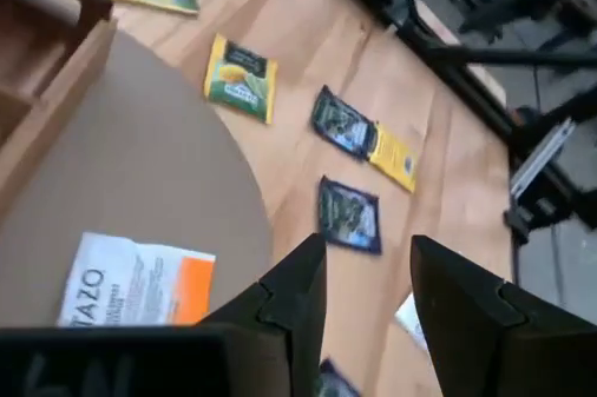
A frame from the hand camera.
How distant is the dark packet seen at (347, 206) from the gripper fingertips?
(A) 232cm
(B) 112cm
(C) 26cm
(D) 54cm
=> C
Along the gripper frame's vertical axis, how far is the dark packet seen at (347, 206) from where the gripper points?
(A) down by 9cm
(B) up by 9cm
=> A
